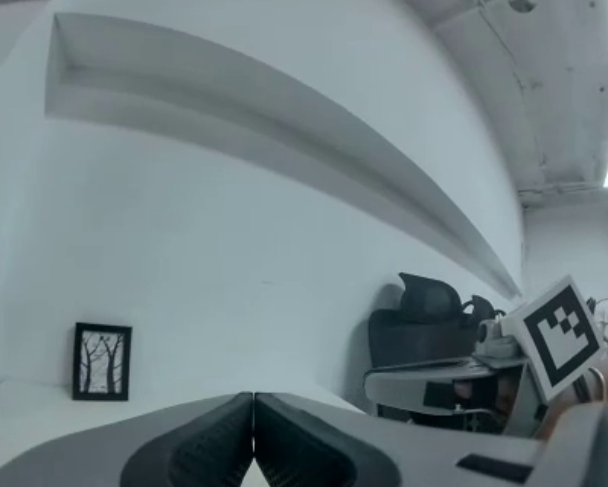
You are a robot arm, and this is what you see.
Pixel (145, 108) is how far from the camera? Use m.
0.408 m
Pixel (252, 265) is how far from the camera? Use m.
0.529 m
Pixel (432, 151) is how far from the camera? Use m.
0.827 m
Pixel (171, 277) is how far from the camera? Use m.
0.413 m
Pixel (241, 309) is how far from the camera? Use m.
0.501 m
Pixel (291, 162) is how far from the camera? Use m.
0.629 m
